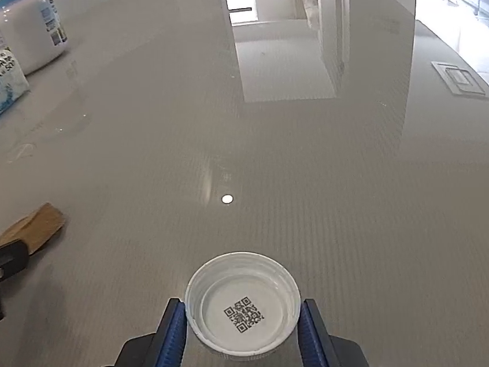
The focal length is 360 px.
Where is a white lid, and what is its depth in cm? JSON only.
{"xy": [240, 299], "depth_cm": 12.3}
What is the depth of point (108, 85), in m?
0.373
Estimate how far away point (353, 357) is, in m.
0.087
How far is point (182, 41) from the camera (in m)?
0.433
